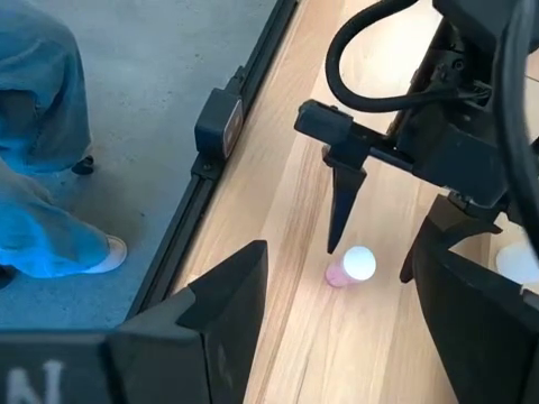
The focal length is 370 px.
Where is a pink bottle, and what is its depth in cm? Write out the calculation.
Pixel: (352, 269)
Edge pixels: (342, 258), (361, 281)
Size in pixels = √((361 − 342)² + (281 − 258)²) = 30 px
Actual size ≈ 2.2 cm
Distance from the camera = focal length × actual size ÷ size in pixels = 370 × 2.2 ÷ 30 = 27.1 cm
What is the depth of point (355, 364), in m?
0.308
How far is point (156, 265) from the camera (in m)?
0.301
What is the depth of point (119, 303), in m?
0.988
